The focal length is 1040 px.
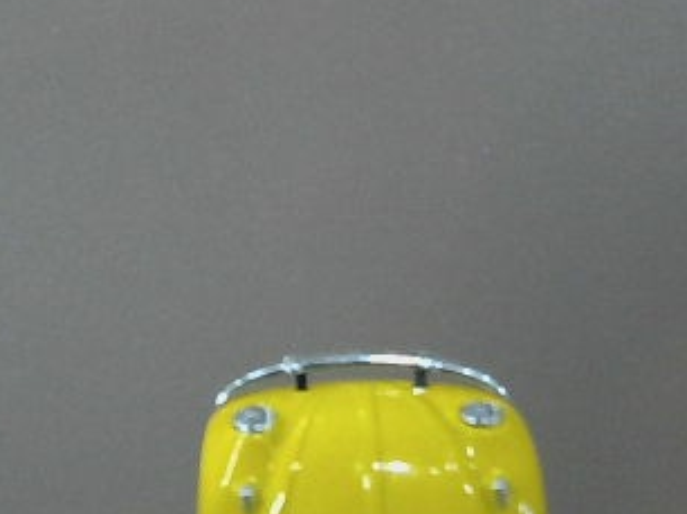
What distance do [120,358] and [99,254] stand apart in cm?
2.6

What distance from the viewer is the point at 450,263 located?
24.7 cm

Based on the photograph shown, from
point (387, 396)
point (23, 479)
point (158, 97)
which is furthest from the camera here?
point (158, 97)

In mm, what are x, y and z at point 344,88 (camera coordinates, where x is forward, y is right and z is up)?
(261, 0, 43)

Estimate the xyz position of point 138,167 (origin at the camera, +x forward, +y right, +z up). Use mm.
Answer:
(258, -52, 23)

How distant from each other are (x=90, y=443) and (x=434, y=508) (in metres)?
0.133

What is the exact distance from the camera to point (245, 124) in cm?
26.0

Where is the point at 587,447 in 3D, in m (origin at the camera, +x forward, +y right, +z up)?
(0.234, 0.053, -0.042)

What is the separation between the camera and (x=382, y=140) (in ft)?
0.843

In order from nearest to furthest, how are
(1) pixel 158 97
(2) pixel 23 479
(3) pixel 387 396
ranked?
(3) pixel 387 396
(2) pixel 23 479
(1) pixel 158 97

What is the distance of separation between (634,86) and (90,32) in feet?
0.457

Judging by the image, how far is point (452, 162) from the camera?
254mm

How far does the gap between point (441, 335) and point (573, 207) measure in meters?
0.044

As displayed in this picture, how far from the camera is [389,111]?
10.19 inches

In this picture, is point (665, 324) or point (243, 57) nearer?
point (665, 324)

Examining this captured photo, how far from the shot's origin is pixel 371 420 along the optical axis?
0.442 feet

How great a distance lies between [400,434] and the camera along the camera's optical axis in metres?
0.134

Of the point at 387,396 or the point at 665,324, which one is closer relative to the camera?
the point at 387,396

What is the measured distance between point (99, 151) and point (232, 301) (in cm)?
5.3

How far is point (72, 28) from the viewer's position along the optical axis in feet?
0.887

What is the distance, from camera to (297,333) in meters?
0.245

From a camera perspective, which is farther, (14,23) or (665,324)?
(14,23)
